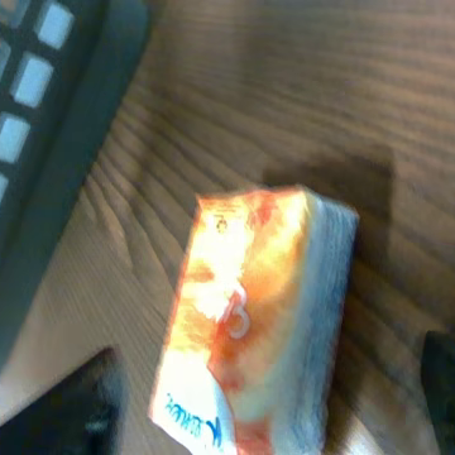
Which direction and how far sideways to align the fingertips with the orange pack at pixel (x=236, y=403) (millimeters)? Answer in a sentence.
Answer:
To line the gripper up with the orange pack at pixel (x=236, y=403), it needs to move 5 millimetres to the left.
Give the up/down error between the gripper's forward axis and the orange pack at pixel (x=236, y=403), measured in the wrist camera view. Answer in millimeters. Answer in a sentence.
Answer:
The vertical component of the orange pack at pixel (x=236, y=403)'s offset from the gripper axis, in the wrist image, is 6 millimetres down.
